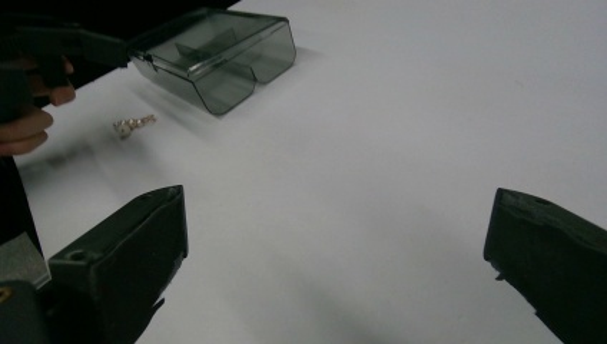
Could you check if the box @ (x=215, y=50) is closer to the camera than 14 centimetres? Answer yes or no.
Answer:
no
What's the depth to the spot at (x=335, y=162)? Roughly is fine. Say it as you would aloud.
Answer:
twenty-three centimetres
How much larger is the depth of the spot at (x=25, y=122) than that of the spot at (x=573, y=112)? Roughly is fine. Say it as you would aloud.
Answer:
seven centimetres
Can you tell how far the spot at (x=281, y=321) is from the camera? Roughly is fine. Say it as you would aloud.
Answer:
sixteen centimetres
